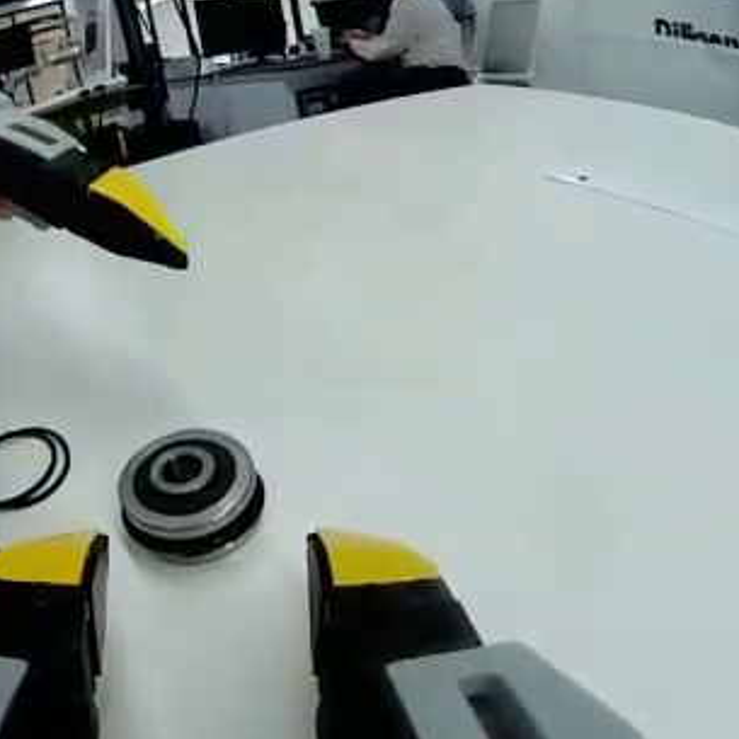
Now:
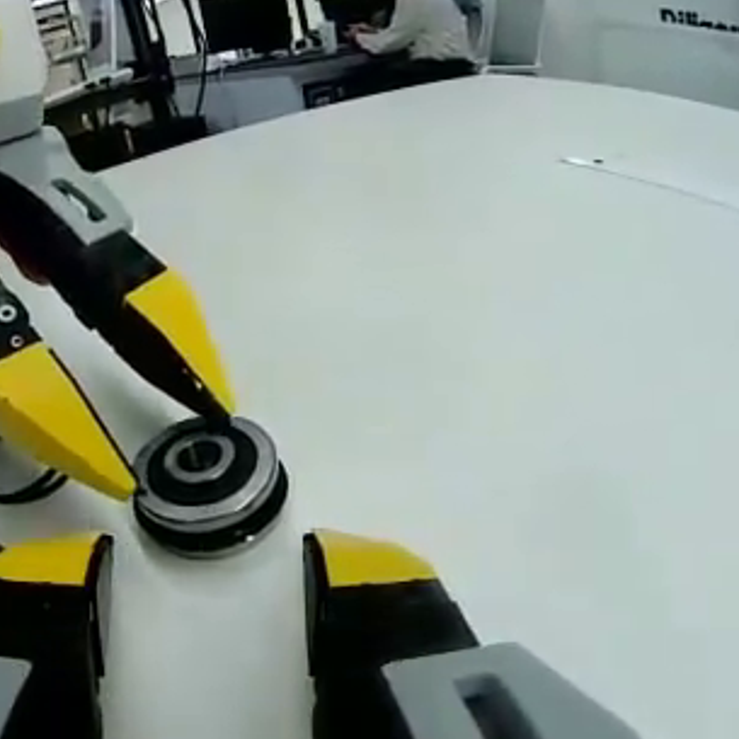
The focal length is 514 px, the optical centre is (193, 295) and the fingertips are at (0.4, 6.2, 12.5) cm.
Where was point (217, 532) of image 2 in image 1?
[198, 539]
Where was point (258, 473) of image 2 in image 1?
[236, 485]
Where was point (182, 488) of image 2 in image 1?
[166, 498]
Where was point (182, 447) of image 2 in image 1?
[166, 460]
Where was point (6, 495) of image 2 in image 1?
[1, 501]
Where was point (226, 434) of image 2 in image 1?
[207, 449]
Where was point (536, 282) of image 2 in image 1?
[516, 301]
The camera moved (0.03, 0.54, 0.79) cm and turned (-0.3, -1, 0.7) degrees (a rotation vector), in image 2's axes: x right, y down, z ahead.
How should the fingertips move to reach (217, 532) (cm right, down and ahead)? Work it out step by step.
Match in image 1: (198, 539)
Lens distortion: too large to triangulate
Estimated depth: about 12.4 cm
Right of the camera: about 0.6 cm
Down from the camera: about 6.2 cm
Offset = (right, down, depth) - fingertips = (0.6, 6.2, 12.4) - (0.4, 6.2, 12.5) = (0.2, 0.0, -0.1) cm
Between the fingers? yes
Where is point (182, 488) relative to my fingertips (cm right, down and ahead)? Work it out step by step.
Match in image 1: (166, 498)
Lens distortion: small
Corrected for the turn = (166, 498) rotated by (0.3, 1, -0.7) degrees = (177, 495)
Parallax in y = 495 - 488 = 7 px, too small to triangulate
Estimated depth: about 13.1 cm
Right of the camera: about -0.3 cm
Down from the camera: about 5.2 cm
Offset = (right, down, depth) - fingertips = (-0.3, 5.2, 13.1) - (0.4, 6.2, 12.5) = (-0.7, -1.0, 0.6) cm
Between the fingers? maybe
